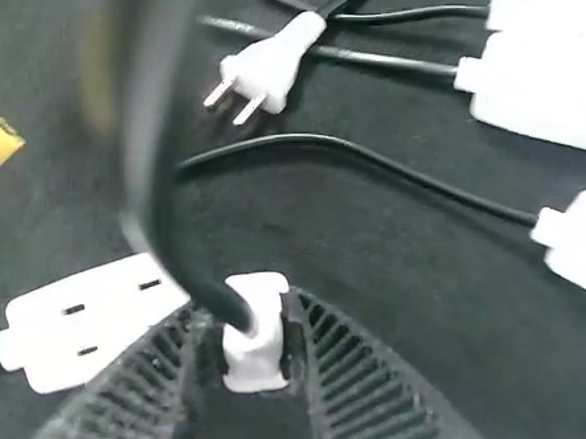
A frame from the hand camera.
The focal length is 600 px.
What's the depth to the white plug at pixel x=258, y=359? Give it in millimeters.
123 mm
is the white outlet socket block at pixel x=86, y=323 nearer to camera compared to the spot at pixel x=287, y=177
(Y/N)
Y
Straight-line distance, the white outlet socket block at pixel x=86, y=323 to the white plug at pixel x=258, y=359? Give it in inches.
3 in
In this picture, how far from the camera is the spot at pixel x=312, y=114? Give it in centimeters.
21 cm
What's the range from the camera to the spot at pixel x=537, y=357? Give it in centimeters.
18 cm
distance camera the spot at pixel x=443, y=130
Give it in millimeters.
207 mm
